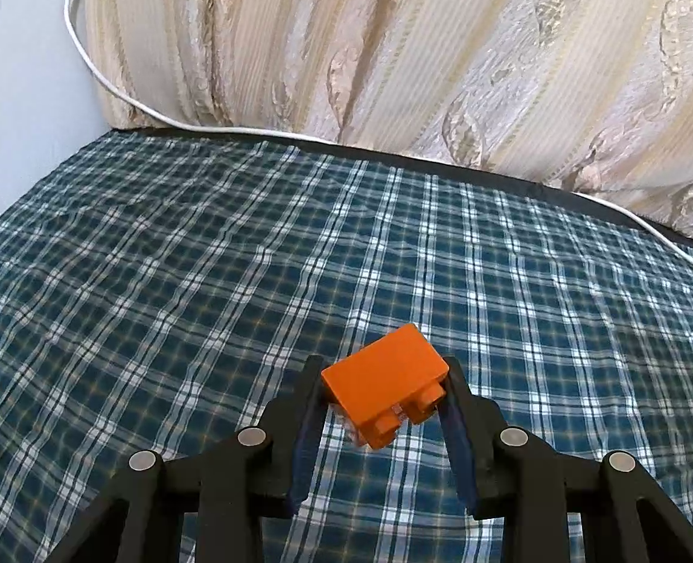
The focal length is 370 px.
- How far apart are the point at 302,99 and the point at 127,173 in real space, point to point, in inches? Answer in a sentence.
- The direct distance between the point at 302,99 and the point at 127,173 works out to 8.5 inches.
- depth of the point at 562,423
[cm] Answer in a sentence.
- In camera coordinates, the point at 562,423 has a depth of 17.9 centimetres.
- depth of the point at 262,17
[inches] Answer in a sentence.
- Seen from the camera, the point at 262,17 lies at a depth of 11.9 inches.
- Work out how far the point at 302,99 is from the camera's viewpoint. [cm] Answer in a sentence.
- Relative to the camera, the point at 302,99 sits at a depth of 39.7 centimetres.
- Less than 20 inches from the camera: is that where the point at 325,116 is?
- Yep.
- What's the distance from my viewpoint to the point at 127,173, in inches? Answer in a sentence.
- The distance from the camera to the point at 127,173 is 13.1 inches.
